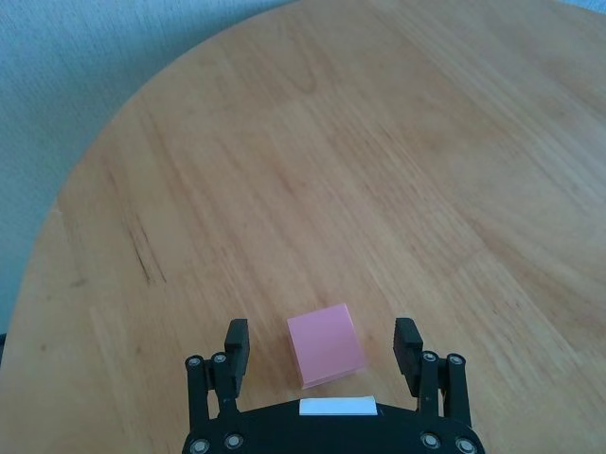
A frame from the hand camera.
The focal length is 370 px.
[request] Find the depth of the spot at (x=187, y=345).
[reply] Around 19.9cm
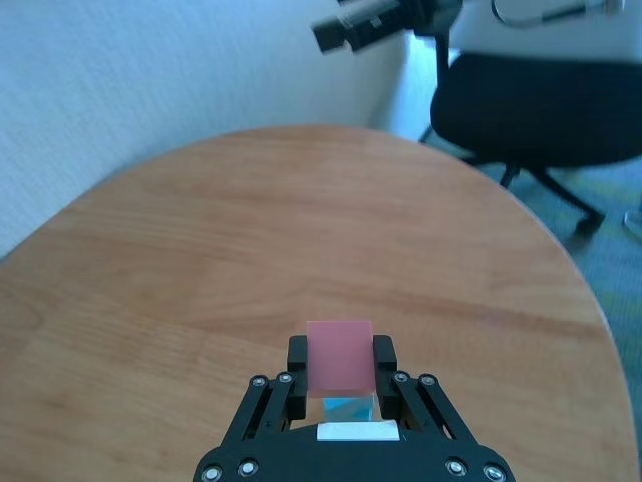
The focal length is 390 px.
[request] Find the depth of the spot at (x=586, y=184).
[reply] Around 137.2cm
